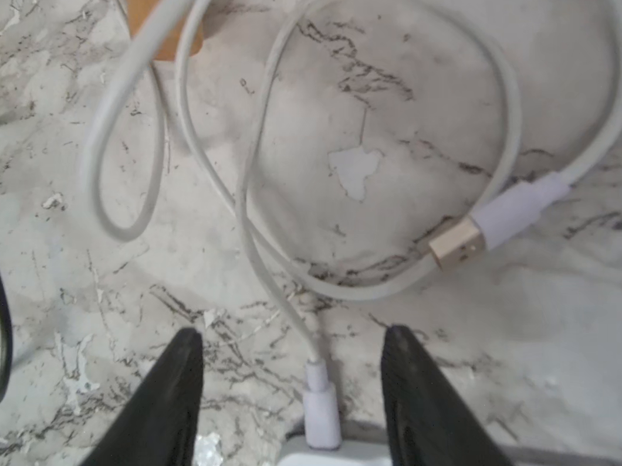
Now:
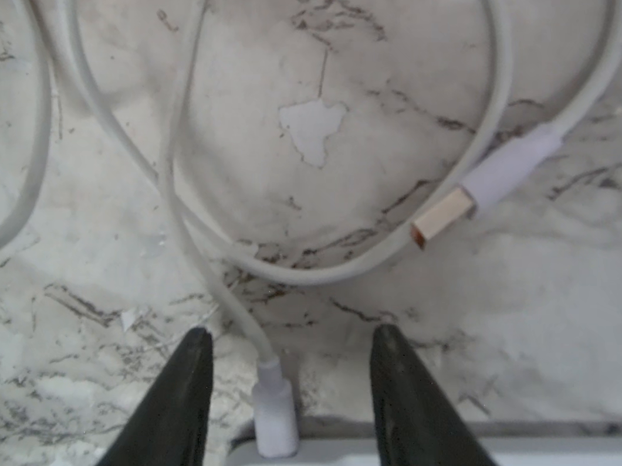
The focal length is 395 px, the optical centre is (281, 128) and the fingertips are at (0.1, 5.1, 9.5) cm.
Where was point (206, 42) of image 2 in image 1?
[274, 102]
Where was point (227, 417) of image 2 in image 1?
[283, 411]
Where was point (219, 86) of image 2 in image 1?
[282, 135]
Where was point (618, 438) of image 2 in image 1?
out of view
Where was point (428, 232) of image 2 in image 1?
[439, 253]
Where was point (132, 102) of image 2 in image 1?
[219, 146]
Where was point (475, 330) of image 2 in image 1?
[500, 355]
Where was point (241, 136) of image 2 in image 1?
[298, 175]
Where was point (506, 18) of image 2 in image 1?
[513, 81]
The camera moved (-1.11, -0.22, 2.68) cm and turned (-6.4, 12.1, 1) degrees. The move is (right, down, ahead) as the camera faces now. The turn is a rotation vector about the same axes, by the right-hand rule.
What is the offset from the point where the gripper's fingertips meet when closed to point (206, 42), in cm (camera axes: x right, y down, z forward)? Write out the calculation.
Same point in image 1: (274, 102)
Lens distortion: small
Corrected for the turn = (274, 102) rotated by (6.4, -12.1, -1) degrees = (187, 57)
Shift in x = 187 − 206 = -19 px
Pixels from centre = 187 − 281 = -94 px
Depth = (focal length × move right − pixels from centre × move ahead) / shift = (395 × (-1.11) − (-94) × 2.68) / (-19) = (-438.45 − (-251.92)) / (-19) = -186.53 / (-19) = 9.8 cm
Right of the camera = (x − centre x) × depth / focal length = (206 − 281) × 9.8 / 395 = -1.9 cm
Down from the camera = (y − centre y) × depth / focal length = (42 − 128) × 9.8 / 395 = -2.1 cm
From the fingertips = (right, down, depth) − fingertips = (-1.9, -2.1, 9.8) − (0.1, 5.1, 9.5) = (-2.0, -7.2, 0.3) cm
Would the fingertips close on that exact spot? no
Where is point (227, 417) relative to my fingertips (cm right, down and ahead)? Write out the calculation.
Same point in image 1: (283, 411)
Lens distortion: small
Corrected for the turn = (283, 411) rotated by (6.4, -12.1, -1) degrees = (206, 354)
Shift in y = 354 − 417 = -63 px
Pixels from centre = 354 − 128 = 226 px
Depth = (focal length × move down − pixels from centre × move ahead) / shift = (395 × (-0.22) − 226 × 2.68) / (-63) = (-86.9 − 605.68) / (-63) = -692.58 / (-63) = 11.0 cm
Right of the camera ≈ -1.5 cm
Down from the camera ≈ 7.5 cm
From the fingertips = (right, down, depth) − fingertips = (-1.5, 7.5, 11.0) − (0.1, 5.1, 9.5) = (-1.6, 2.4, 1.5) cm
Would the fingertips close on that exact spot? no
